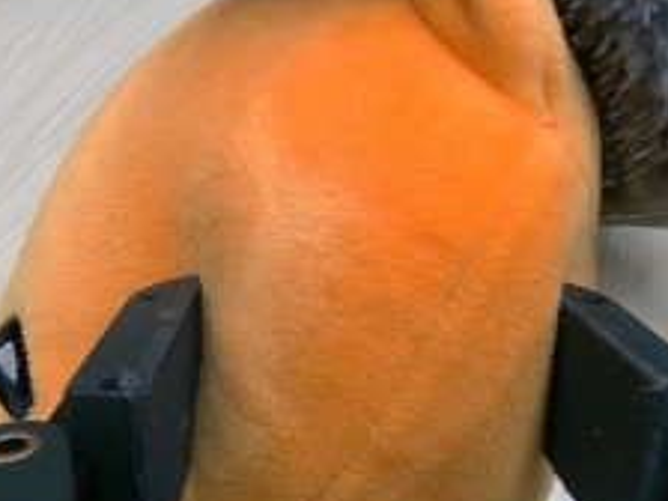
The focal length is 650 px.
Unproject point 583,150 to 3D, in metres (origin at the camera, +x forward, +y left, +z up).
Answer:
(0.093, -0.035, 0.014)

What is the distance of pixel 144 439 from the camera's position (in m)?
0.068

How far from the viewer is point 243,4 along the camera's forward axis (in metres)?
0.118

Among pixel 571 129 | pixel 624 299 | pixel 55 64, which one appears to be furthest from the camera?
pixel 55 64

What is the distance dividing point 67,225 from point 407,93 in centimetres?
5.9

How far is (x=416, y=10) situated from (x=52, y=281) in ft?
0.234

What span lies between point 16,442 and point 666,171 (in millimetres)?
113

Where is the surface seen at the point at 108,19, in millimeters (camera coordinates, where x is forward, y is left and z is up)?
(378, 131, 134)

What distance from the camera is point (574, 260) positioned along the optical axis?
0.309 ft

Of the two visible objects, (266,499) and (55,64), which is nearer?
(266,499)

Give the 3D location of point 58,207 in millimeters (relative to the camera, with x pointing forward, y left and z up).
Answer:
(109, 47, 7)

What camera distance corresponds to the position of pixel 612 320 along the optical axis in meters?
0.085

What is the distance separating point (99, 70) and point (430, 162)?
29.1cm

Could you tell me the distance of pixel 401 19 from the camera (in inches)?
3.92

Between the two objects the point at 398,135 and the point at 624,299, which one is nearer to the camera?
the point at 398,135

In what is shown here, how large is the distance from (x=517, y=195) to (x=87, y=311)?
0.215 feet

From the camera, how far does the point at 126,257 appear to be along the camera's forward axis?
3.91 inches

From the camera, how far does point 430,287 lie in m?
0.083

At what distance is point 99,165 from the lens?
10.8cm

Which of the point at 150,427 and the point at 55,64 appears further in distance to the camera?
the point at 55,64

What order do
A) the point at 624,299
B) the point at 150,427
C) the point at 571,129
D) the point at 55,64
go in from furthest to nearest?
the point at 55,64, the point at 624,299, the point at 571,129, the point at 150,427

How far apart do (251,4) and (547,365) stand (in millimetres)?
79

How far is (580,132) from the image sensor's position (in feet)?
0.304
